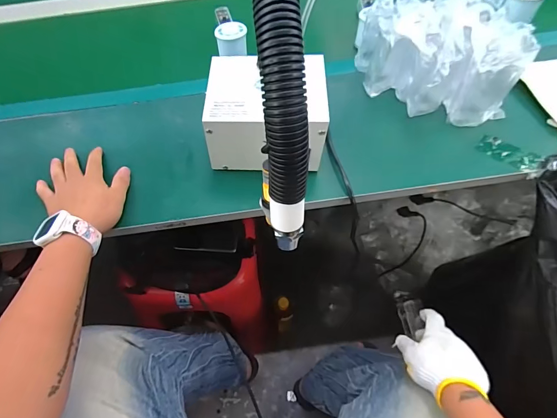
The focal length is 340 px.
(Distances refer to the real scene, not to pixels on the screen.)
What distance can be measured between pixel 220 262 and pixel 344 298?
57.7 cm

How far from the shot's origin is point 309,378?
93.4cm

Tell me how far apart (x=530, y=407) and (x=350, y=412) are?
11.95 inches

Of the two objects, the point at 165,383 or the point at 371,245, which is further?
the point at 371,245

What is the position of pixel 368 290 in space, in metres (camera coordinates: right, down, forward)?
(0.285, 0.267, 1.173)

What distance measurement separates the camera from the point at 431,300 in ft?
3.496

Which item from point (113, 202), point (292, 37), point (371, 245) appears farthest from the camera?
point (371, 245)

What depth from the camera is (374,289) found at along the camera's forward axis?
1180 millimetres

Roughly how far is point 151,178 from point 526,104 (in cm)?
59.1

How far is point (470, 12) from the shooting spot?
21.57 inches

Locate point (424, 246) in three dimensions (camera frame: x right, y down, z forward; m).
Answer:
(0.466, 0.124, 1.190)

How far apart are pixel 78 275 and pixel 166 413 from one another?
256 mm

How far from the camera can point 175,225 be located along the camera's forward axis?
0.472 m

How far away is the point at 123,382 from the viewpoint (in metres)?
0.466

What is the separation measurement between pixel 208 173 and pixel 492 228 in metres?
1.097

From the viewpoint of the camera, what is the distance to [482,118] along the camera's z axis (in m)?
0.564

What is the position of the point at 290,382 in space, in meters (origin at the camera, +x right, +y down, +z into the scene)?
(0.026, 0.507, 1.012)

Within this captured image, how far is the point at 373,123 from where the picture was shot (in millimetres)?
586

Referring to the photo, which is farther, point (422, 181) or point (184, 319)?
point (184, 319)

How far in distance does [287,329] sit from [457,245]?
597 mm

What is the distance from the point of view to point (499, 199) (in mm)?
1240

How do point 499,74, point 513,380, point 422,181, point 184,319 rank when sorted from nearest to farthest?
1. point 499,74
2. point 422,181
3. point 513,380
4. point 184,319

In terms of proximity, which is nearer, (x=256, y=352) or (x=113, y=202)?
(x=113, y=202)
